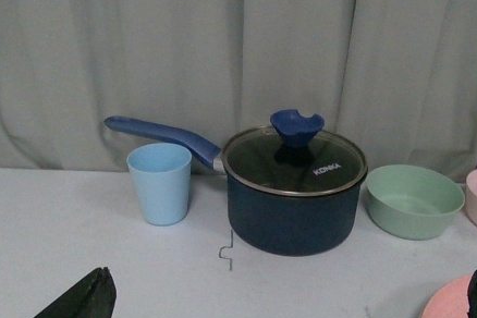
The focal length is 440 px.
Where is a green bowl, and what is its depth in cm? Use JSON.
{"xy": [413, 202], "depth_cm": 59.3}
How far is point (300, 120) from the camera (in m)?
0.495
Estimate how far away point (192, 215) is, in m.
0.567
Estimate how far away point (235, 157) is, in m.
0.513
